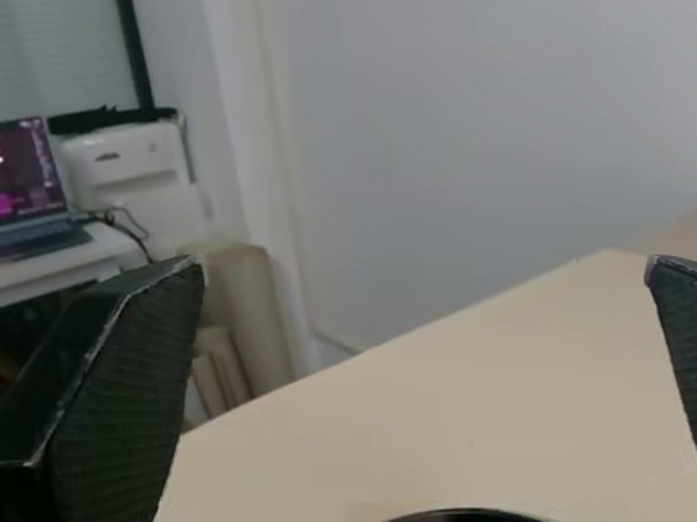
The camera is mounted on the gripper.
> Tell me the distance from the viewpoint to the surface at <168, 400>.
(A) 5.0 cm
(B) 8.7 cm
B
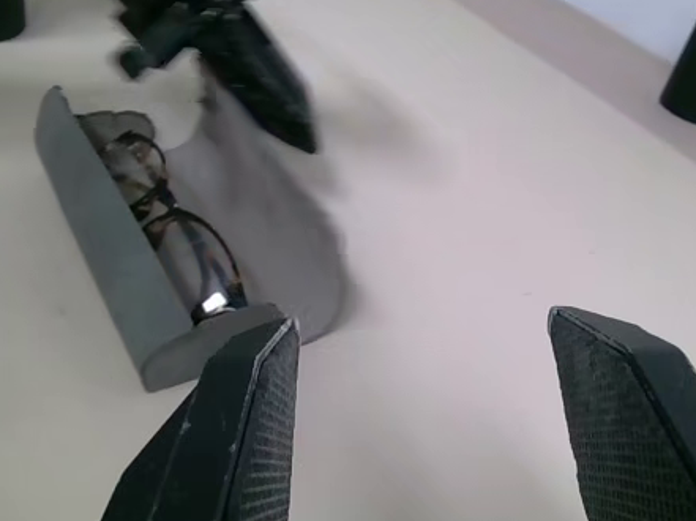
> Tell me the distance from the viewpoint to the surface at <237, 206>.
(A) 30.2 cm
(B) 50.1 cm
A
